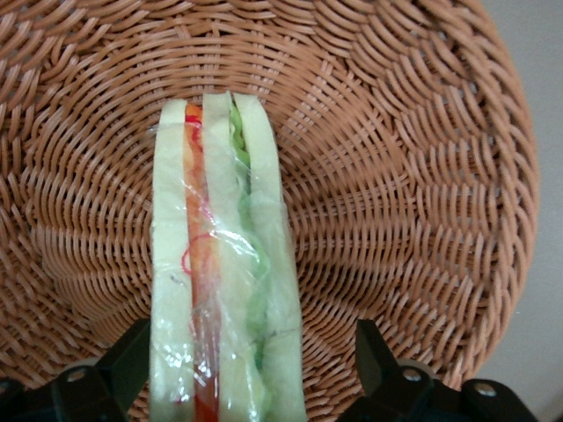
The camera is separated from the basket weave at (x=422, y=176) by 18.1 cm.
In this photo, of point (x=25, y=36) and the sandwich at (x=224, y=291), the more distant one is point (x=25, y=36).
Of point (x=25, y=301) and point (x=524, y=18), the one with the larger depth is point (x=25, y=301).
